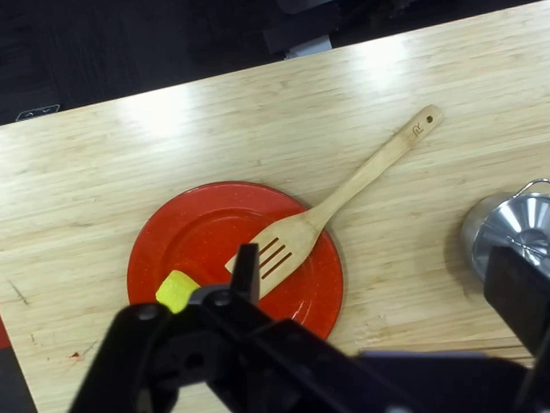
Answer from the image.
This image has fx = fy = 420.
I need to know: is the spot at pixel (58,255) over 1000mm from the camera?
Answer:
No
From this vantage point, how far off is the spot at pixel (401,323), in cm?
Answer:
Around 52.5cm
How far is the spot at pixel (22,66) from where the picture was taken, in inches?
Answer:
Around 52.5in
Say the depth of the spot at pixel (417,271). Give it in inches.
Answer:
Around 20.1in
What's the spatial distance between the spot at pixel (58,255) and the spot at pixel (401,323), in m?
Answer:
Around 0.433m
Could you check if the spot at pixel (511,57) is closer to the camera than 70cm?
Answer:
Yes
